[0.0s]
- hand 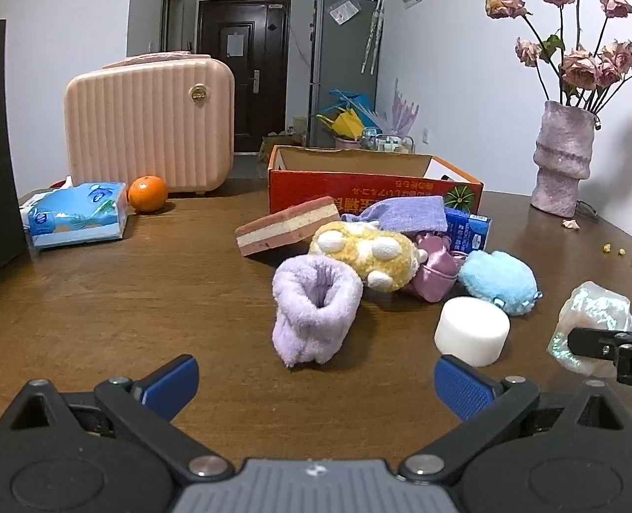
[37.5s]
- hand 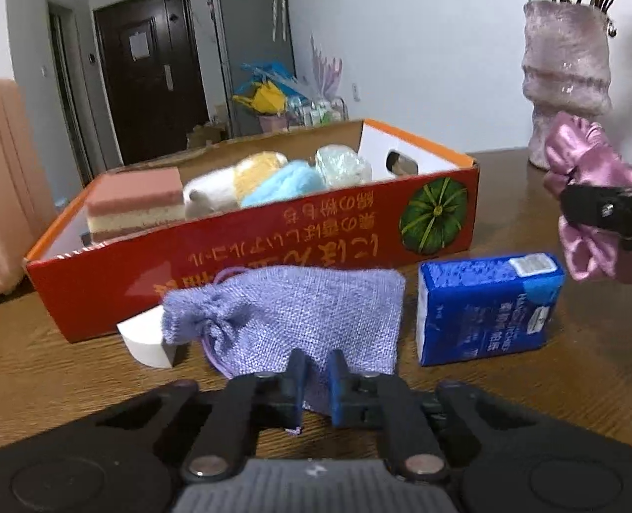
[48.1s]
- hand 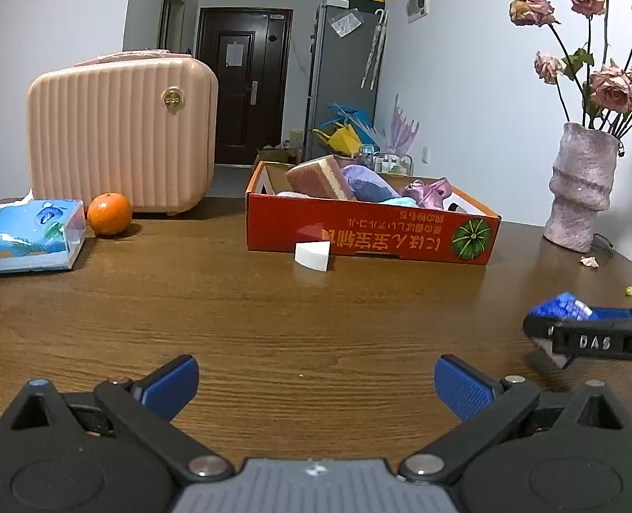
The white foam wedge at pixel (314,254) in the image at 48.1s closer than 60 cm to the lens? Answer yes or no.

Yes

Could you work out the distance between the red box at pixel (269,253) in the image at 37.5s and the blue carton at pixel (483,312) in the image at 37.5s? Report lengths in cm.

Roughly 13.4 cm

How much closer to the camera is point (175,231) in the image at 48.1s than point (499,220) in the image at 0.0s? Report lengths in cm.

11.7 cm

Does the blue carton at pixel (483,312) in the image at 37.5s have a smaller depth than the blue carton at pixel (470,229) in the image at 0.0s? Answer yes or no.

Yes

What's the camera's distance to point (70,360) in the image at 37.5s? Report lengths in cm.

Roughly 21.2 cm

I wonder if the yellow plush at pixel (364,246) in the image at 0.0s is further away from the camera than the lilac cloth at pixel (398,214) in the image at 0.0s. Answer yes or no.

No

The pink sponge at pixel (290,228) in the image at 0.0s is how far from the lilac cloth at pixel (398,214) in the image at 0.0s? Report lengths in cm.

Roughly 13.7 cm

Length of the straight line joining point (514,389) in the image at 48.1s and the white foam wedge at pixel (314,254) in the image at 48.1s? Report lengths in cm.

Roughly 33.1 cm

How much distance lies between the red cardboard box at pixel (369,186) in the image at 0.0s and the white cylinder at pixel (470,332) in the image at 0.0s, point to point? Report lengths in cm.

Roughly 30.8 cm

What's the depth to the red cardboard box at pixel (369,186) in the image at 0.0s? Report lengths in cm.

Roughly 52.1 cm

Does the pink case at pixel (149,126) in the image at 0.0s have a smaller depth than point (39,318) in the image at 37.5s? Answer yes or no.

No

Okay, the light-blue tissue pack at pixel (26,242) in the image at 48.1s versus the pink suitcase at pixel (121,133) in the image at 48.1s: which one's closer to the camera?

The light-blue tissue pack

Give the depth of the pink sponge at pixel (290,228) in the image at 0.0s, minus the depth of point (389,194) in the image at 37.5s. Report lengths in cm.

11.4 cm

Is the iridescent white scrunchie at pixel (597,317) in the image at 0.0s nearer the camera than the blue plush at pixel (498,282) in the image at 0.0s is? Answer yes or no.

Yes

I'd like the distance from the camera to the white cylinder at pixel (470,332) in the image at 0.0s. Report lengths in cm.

Roughly 26.1 cm

